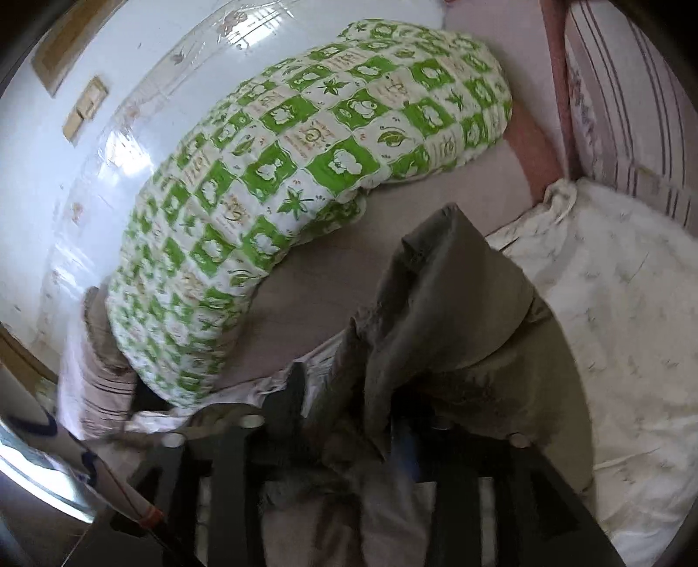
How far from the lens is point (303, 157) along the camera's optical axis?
192mm

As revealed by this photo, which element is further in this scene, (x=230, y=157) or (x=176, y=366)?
(x=176, y=366)

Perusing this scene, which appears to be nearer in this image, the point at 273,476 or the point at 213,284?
the point at 273,476

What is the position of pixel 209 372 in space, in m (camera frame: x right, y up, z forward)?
(-0.198, -0.105, 0.346)

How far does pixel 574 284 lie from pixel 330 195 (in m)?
0.269

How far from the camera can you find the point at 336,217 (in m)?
0.271

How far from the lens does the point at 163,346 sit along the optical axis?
31.9 centimetres

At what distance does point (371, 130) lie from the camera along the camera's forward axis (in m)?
0.187

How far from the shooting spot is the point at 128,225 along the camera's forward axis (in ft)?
0.952

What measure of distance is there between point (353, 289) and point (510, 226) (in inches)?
9.04

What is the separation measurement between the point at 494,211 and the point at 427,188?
10.0 cm

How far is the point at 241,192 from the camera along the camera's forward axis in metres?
0.208

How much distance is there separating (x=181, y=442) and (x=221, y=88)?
0.592m

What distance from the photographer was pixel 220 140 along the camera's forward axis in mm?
211

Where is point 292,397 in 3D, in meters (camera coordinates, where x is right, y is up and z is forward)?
(-0.018, -0.033, 0.086)

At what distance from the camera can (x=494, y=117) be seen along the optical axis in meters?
0.211

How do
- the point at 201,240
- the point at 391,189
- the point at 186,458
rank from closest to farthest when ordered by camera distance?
1. the point at 186,458
2. the point at 201,240
3. the point at 391,189

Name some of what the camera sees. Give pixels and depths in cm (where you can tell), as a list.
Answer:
- jacket [445,314]: 7.8 cm
- striped cushion [628,96]
